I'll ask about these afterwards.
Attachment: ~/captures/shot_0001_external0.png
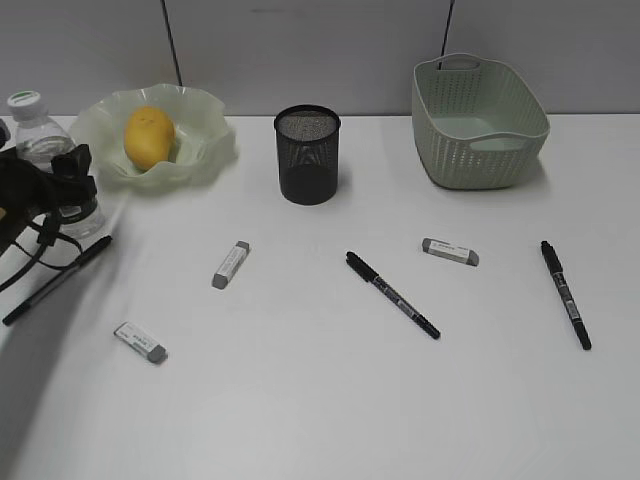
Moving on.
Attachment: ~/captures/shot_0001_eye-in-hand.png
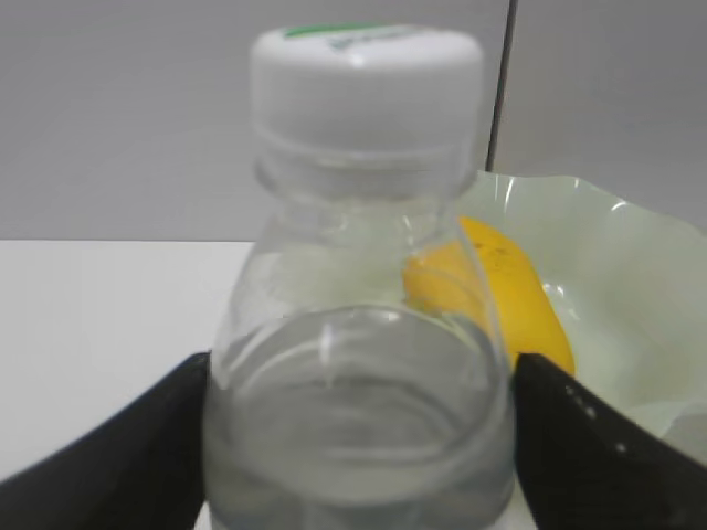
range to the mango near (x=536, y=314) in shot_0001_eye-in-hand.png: 8.9 inches
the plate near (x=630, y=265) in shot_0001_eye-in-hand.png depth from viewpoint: 11.5 inches
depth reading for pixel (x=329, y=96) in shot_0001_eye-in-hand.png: 12.1 inches
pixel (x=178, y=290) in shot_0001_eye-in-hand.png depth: 12.5 inches
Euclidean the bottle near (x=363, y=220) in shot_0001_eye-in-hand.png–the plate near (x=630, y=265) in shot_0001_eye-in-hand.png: 6.0 inches
